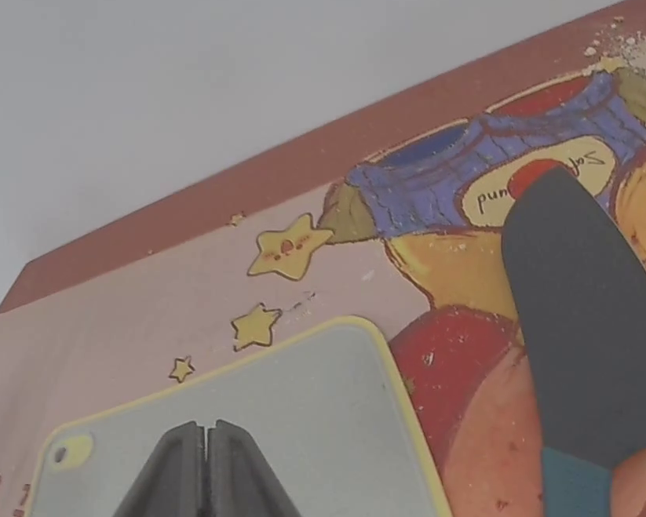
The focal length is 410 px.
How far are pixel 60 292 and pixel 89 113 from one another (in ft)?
0.696

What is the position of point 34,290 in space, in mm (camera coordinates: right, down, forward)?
(-373, 50, 450)

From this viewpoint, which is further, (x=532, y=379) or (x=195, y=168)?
(x=195, y=168)

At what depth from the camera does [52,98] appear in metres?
0.350

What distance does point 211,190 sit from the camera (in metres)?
0.411

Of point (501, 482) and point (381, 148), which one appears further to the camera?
point (381, 148)

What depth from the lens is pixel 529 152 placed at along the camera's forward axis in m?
0.252

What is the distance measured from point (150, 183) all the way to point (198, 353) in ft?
0.860

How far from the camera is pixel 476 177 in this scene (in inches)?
10.25

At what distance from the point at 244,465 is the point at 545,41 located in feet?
1.291

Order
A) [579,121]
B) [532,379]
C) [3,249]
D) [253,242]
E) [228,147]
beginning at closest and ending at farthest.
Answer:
[532,379] < [579,121] < [253,242] < [228,147] < [3,249]

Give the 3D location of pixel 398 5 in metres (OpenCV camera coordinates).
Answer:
(0.073, -0.210, 0.314)

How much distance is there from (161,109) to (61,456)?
328mm

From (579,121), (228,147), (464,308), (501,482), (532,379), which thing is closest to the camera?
(501,482)

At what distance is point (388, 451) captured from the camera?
0.170 meters

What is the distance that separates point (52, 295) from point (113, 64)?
0.916 ft

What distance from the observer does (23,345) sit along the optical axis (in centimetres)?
36.2

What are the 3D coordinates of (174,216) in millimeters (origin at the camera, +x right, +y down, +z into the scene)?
(-155, -44, 409)

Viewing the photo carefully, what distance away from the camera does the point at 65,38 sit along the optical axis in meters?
0.307

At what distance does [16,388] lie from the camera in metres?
0.312

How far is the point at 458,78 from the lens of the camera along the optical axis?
1.129 ft

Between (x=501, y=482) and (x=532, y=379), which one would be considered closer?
(x=501, y=482)

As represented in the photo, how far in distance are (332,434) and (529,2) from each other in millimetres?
369
